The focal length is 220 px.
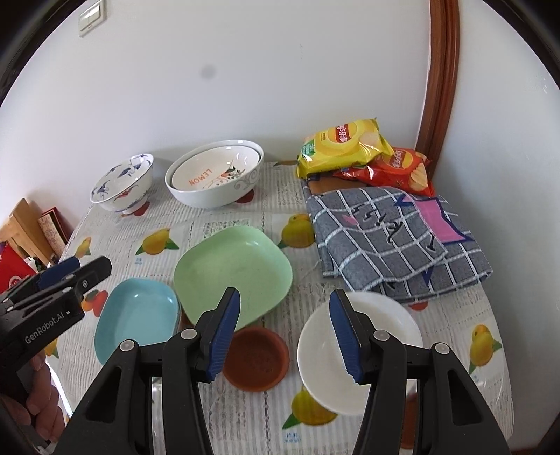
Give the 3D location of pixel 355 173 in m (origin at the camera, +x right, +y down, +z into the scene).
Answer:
(0.135, -0.125, 0.383)

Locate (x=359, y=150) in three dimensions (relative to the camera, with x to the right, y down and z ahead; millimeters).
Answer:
(130, -153, 335)

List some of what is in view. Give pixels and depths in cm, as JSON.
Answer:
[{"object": "blue square plate", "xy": [137, 315], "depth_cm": 23.8}, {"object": "green square plate", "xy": [232, 269], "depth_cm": 29.5}, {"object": "blue-and-white footed bowl", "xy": [122, 182], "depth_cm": 42.3}, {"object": "big white bowl", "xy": [213, 199], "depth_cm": 33.7}, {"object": "white round plate", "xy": [320, 357], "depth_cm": 18.2}, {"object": "folded grey checked cloth", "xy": [395, 241], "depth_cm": 27.7}]

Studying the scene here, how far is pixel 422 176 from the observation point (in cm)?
32.1

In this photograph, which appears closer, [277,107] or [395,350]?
[395,350]

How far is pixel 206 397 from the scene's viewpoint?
182 millimetres

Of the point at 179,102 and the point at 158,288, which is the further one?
the point at 179,102

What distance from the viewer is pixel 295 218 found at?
34.3 centimetres

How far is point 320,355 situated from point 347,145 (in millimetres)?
329

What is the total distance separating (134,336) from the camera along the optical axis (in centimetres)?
21.9

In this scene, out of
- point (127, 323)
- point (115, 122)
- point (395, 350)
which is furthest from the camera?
point (115, 122)

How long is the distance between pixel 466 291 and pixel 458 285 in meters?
0.050

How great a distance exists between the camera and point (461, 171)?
0.370 metres

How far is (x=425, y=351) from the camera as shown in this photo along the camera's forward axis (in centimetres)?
6.6

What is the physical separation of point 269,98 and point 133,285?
0.437 m

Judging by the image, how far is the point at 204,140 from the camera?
44.6cm

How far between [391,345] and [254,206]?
34.2 centimetres

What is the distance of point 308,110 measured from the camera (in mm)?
420
